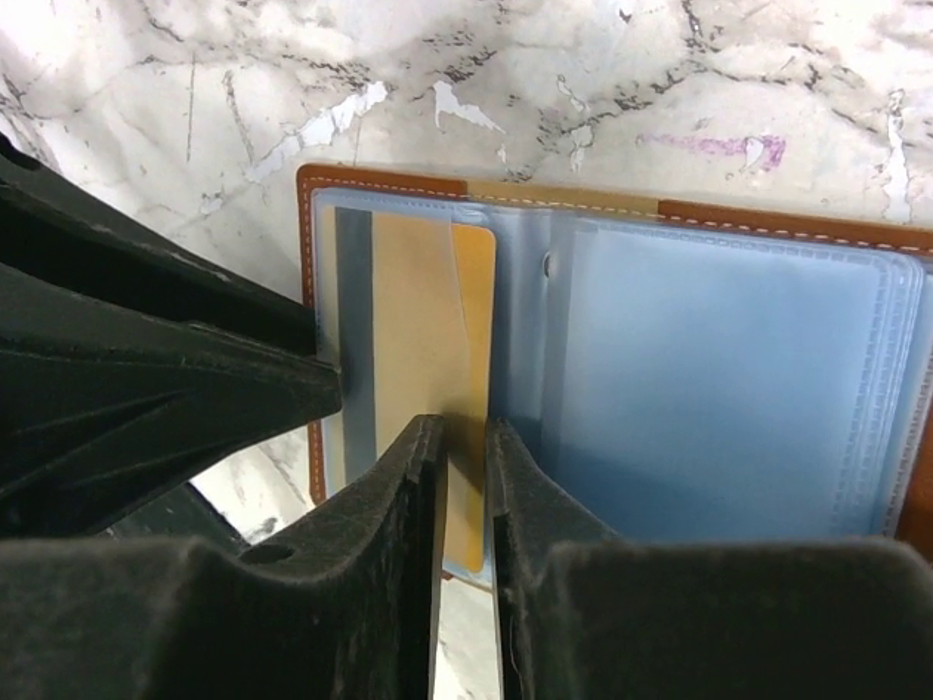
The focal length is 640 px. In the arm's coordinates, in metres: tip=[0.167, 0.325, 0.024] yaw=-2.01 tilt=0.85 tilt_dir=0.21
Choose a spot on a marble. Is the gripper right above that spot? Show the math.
Marble: at (904, 107)
Where the gripper would land: (471, 426)
Error right in the picture ≈ 0.079 m
Error up in the picture ≈ 0.066 m
Picture right, in the arm's axes = (cos(yaw), sin(yaw)) = (cos(-2.01), sin(-2.01)) = (-0.425, -0.905)
Picture up, in the arm's axes = (-sin(yaw), cos(yaw)) = (0.905, -0.425)
Move = error right × picture right + error up × picture up = 0.079 × (-0.425, -0.905) + 0.066 × (0.905, -0.425) = (0.026, -0.100) m
New position = tip + move = (0.167, 0.325) + (0.026, -0.100) = (0.193, 0.225) m
Length of the move = √(0.026² + (-0.100)²) = 0.103 m
Lined up (within 0.02 m)? 0.103 ≥ 0.02, so no
